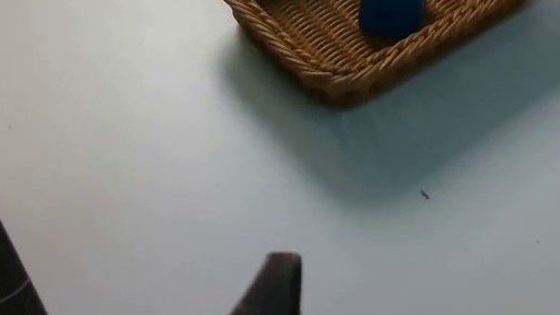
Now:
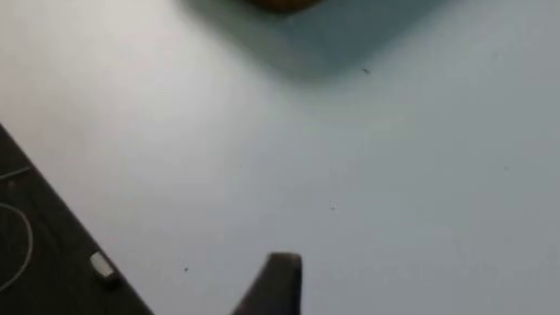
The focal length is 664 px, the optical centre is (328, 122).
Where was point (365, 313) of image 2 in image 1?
out of view
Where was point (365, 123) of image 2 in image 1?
[421, 267]
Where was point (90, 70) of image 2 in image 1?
[114, 160]
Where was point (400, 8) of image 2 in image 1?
[472, 114]
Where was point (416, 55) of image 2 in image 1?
[486, 180]
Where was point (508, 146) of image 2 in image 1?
out of view
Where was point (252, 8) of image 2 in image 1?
[302, 96]
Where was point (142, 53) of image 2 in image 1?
[175, 143]
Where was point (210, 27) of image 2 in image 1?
[254, 117]
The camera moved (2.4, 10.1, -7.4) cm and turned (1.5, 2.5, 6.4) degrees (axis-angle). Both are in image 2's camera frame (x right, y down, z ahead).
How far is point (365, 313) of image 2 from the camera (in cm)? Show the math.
Same point in image 1: out of view, so can't triangulate
Depth ≈ 41.1 cm
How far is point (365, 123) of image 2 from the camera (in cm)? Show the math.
Same point in image 1: (421, 267)
Lens distortion: small
With the camera's turn undone = (421, 267) rotated by (-1.5, -2.5, -6.4) degrees = (409, 275)
Disparity in y = 275 - 123 = 152 px
Pixels from centre = 275 - 122 = 153 px
Depth = (focal length * move down - pixels from centre * move ahead) / disparity = (664 * 10.1 - 153 * (-7.4)) / 152 = (6706.4 - (-1132.2)) / 152 = 7838.6 / 152 = 51.6 cm
